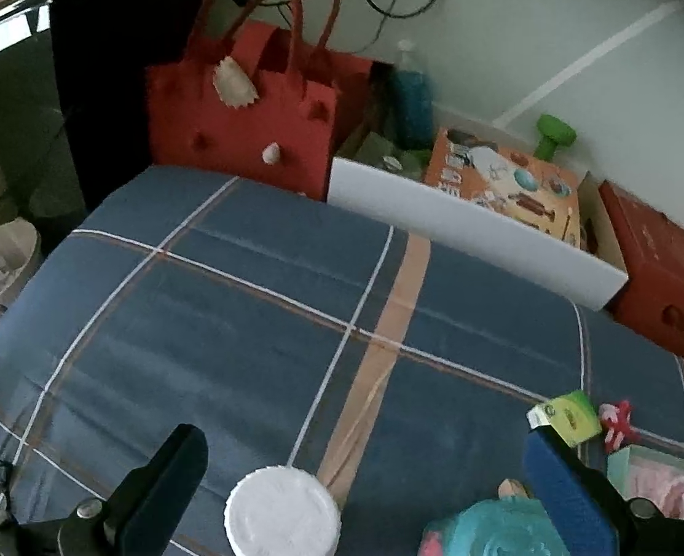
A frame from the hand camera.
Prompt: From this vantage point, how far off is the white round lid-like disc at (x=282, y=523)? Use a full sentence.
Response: The camera depth at the white round lid-like disc at (x=282, y=523) is 0.131 meters.

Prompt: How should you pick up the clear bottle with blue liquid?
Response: Grip it gently and keep it upright.

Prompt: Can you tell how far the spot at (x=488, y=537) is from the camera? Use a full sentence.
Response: The distance between the camera and the spot at (x=488, y=537) comes out to 0.143 meters.

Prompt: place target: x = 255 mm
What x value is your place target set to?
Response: The place target's x value is 255 mm.

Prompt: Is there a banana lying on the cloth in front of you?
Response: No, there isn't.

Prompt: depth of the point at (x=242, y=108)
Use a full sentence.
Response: The camera is separated from the point at (x=242, y=108) by 0.438 meters.

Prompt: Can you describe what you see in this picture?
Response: Two dark gripper fingers reach over a dark blue cloth with white and tan lines, holding a white round object and some small colourful items, with a red bag, a white-sided box of assorted things and a red box along the back.

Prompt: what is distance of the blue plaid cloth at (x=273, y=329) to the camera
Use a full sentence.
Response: Relative to the camera, the blue plaid cloth at (x=273, y=329) sits at a depth of 0.302 meters.

